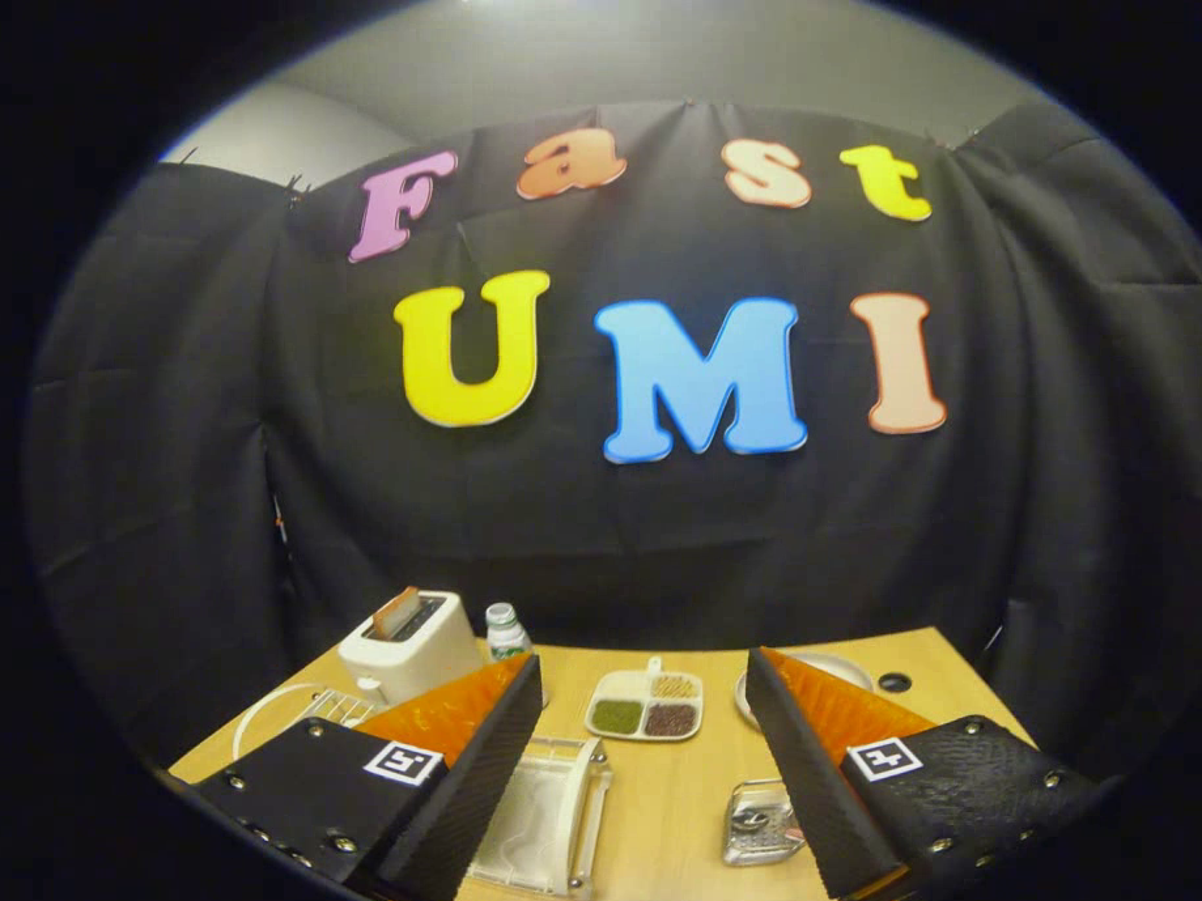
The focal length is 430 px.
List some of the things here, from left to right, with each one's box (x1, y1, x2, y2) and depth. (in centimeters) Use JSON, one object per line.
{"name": "wire rack", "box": [293, 688, 381, 728], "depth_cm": 41.5}
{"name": "white toaster", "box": [337, 591, 485, 706], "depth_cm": 47.1}
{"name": "yellow letter", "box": [394, 269, 549, 426], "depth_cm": 68.1}
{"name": "white bottle", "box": [485, 602, 548, 706], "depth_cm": 47.9}
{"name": "white divided tray", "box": [585, 656, 704, 741], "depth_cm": 56.5}
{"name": "blue letter", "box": [594, 298, 807, 463], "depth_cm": 66.8}
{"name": "orange letter", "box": [850, 293, 947, 434], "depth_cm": 66.9}

